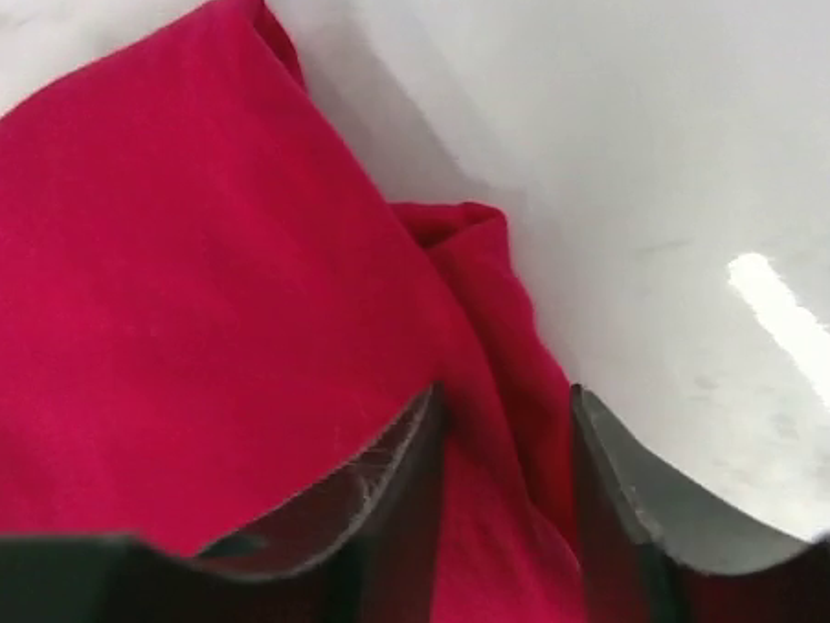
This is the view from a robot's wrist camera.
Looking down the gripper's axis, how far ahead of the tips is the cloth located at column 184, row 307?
~2.3 centimetres
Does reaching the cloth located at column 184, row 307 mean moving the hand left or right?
left
